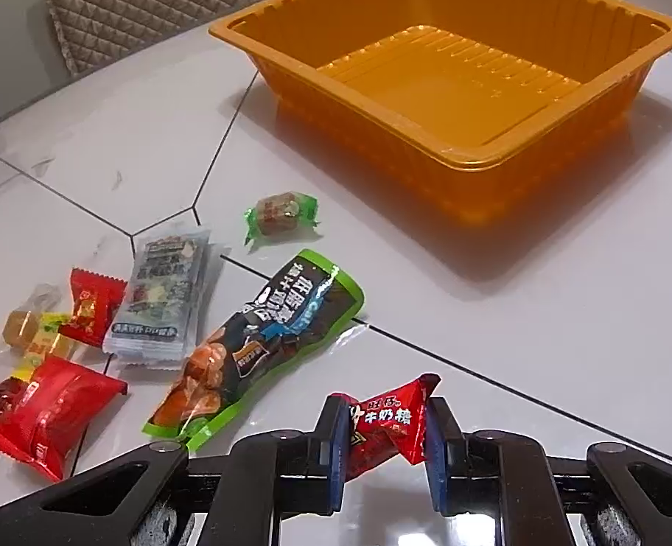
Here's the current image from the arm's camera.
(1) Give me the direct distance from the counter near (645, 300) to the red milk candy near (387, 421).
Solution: About 167 millimeters.
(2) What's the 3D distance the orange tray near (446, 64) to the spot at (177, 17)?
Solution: About 882 millimeters.
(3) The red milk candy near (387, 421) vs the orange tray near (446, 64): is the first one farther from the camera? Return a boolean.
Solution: False
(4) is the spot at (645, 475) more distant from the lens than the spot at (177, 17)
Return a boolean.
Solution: False
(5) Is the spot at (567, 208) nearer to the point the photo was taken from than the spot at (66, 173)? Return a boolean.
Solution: True
